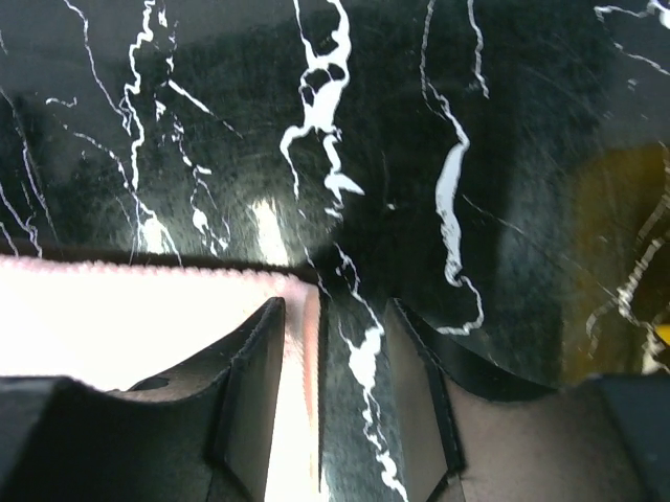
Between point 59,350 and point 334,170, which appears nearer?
point 334,170

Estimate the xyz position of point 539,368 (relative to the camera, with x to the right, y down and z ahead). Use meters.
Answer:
(0.075, 0.042, 0.152)

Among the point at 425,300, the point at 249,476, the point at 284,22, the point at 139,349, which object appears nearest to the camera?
the point at 249,476

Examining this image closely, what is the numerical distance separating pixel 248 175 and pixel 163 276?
57 mm

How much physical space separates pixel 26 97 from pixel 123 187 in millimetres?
49

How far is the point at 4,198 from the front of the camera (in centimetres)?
17.0

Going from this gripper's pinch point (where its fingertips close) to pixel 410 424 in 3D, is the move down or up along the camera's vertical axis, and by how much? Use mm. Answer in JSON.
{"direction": "down", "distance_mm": 24}

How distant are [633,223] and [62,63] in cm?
20.6

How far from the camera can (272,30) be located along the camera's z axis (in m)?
0.13

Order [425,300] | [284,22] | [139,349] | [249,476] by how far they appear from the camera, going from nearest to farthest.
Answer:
1. [249,476]
2. [284,22]
3. [425,300]
4. [139,349]

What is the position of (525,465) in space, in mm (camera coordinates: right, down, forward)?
(22, 25, 49)

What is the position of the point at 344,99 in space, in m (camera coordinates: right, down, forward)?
(0.002, -0.051, 0.135)

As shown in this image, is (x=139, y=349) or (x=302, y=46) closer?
(x=302, y=46)

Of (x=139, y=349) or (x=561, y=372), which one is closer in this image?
(x=561, y=372)

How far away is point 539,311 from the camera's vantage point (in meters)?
0.14

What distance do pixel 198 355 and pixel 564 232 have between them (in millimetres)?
119

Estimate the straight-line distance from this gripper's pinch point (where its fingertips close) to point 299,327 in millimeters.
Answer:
18

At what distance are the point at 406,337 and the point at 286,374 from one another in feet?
0.24

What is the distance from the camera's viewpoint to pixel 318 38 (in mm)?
131

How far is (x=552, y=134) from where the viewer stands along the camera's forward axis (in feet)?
0.42

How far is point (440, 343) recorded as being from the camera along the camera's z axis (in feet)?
0.33

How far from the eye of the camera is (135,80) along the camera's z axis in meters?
0.14

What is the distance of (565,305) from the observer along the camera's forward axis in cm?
14.3

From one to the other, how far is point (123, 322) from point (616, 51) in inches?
8.13

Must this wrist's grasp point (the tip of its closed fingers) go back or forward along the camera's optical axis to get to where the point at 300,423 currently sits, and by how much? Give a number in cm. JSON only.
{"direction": "forward", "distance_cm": 2.2}

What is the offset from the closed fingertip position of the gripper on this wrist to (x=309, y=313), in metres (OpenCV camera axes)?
(-0.010, 0.003, 0.008)

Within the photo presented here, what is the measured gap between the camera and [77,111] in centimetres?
15.3
